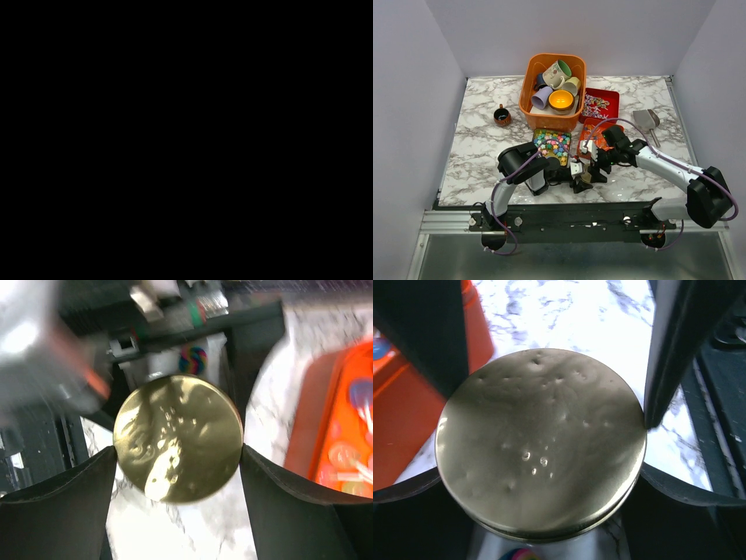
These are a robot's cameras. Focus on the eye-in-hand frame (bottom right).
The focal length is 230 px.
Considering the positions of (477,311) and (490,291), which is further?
(490,291)

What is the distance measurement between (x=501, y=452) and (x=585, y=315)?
205 millimetres

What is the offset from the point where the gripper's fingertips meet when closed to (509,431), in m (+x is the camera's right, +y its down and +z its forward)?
(-0.013, -0.015, -0.063)

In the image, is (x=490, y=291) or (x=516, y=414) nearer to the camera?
(x=516, y=414)

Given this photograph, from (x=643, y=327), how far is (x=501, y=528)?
0.230 metres

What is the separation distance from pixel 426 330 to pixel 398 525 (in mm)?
65

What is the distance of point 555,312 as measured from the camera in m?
0.242

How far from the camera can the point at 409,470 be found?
0.147 metres

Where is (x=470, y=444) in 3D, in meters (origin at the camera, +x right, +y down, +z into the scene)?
(-0.034, 0.008, 0.084)

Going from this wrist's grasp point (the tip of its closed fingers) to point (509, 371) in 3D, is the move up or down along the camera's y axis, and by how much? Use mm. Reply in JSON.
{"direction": "up", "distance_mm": 42}

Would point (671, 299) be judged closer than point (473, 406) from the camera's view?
Yes

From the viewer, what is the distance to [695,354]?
5.8 cm

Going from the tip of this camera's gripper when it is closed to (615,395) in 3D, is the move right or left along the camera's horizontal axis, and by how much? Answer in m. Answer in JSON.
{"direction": "right", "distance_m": 0.029}

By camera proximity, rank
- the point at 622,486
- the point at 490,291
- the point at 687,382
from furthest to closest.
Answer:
1. the point at 490,291
2. the point at 687,382
3. the point at 622,486

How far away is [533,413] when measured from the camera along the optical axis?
0.295ft

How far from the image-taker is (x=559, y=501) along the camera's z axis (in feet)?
0.241

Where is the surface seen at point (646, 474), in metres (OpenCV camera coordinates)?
(0.036, 0.022, 0.095)

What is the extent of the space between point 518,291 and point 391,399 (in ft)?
0.664

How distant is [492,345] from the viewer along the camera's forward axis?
0.202m

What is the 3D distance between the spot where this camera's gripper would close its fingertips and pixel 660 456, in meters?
0.074

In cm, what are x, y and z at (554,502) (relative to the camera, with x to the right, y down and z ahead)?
(-0.2, 2.5, 7.3)

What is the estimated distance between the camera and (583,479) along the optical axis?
3.02 inches

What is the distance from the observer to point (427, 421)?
0.506 ft

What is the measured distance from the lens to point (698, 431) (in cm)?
18.6

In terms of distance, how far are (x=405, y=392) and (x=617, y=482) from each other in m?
0.127

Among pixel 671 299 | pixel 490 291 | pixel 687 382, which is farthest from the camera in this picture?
pixel 490 291

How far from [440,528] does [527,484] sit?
43mm
